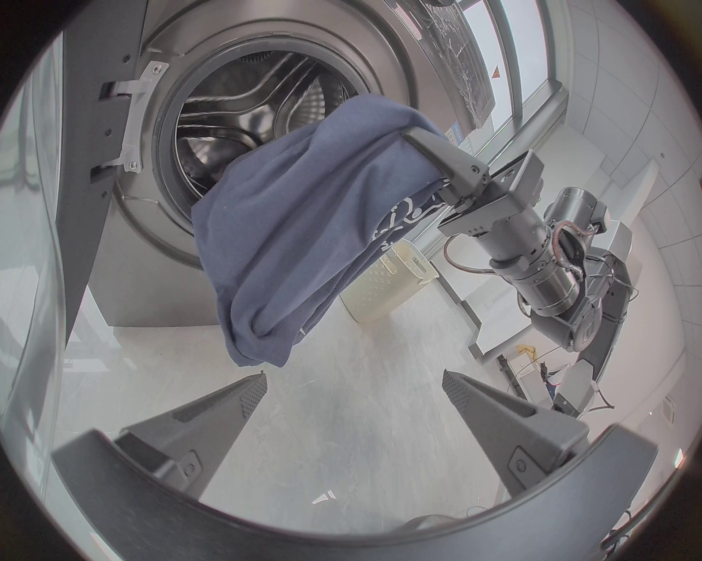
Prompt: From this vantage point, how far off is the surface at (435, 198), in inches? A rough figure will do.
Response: roughly 6 inches

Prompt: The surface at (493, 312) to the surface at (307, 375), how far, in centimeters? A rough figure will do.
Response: roughly 258 centimeters

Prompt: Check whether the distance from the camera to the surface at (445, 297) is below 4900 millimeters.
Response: yes

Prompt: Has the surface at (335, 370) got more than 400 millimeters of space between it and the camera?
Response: yes

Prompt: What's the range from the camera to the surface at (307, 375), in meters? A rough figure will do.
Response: roughly 0.54 meters

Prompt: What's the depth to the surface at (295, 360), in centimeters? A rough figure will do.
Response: roughly 55 centimeters

